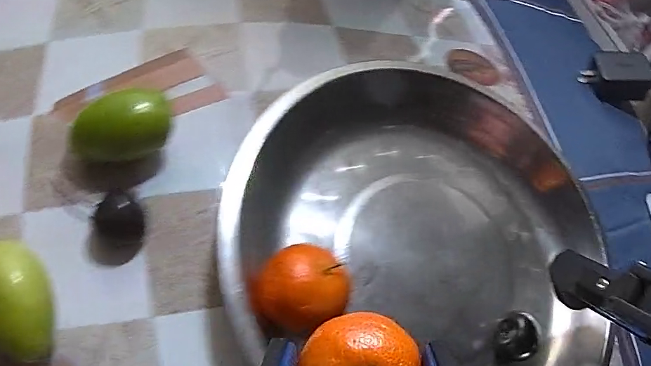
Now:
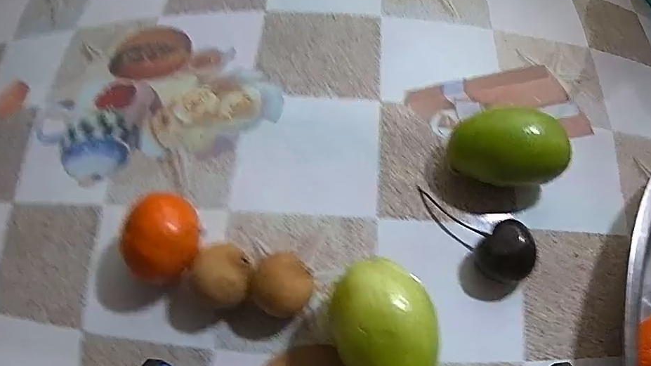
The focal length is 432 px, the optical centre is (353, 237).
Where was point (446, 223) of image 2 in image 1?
[78, 204]
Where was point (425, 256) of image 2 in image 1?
[58, 237]
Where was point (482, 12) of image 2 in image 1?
[136, 17]
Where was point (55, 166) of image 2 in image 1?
out of view
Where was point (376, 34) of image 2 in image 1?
[41, 59]
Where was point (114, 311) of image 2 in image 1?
out of view
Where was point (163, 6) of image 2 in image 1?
out of view
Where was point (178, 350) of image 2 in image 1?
out of view
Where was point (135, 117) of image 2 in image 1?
out of view
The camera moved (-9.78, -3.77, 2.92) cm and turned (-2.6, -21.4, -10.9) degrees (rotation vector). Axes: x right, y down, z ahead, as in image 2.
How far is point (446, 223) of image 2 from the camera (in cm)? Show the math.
Match in image 1: (78, 204)
Lens distortion: too large to triangulate
Estimated depth ~ 18.9 cm
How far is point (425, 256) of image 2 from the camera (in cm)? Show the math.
Match in image 1: (58, 237)
Lens distortion: too large to triangulate
Estimated depth ~ 18.5 cm
